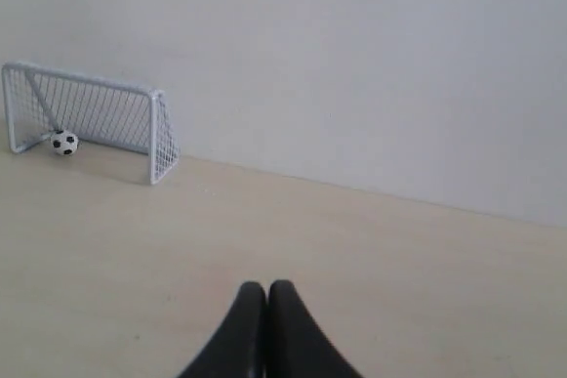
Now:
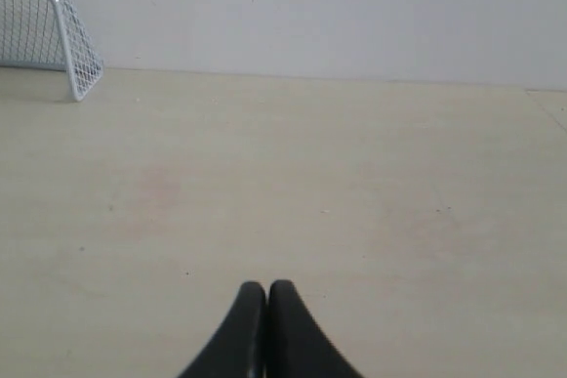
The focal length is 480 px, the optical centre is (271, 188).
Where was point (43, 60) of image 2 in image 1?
[132, 142]
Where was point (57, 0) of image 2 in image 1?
[154, 98]
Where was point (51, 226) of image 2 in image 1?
[111, 308]
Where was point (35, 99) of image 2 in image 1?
[115, 177]
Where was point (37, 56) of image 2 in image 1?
[128, 138]
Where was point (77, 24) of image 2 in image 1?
[166, 119]
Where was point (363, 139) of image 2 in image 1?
[420, 263]
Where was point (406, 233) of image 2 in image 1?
[460, 377]
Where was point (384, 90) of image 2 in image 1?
[445, 214]
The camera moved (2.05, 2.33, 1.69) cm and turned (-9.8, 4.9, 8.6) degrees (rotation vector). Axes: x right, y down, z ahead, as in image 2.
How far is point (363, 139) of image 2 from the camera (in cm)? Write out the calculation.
Match in image 1: (420, 263)
Lens distortion: small
Corrected for the turn = (420, 263) rotated by (9.8, -4.9, -8.6) degrees = (378, 160)
Disparity in y = 160 − 139 = 21 px
Pixels from centre = 160 − 188 = -28 px
Depth = (focal length × move down − pixels from centre × move ahead) / disparity = (480 × 2.33 − (-28) × 1.69) / 21 = (1118.4 − (-47.32)) / 21 = 1165.72 / 21 = 55.5 cm
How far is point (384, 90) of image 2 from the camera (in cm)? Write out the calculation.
Match in image 1: (445, 214)
Lens distortion: small
Corrected for the turn = (445, 214) rotated by (9.8, -4.9, -8.6) degrees = (397, 109)
Disparity in y = 109 − 90 = 19 px
Pixels from centre = 109 − 188 = -79 px
Depth = (focal length × move down − pixels from centre × move ahead) / disparity = (480 × 2.33 − (-79) × 1.69) / 19 = (1118.4 − (-133.51)) / 19 = 1251.91 / 19 = 65.9 cm
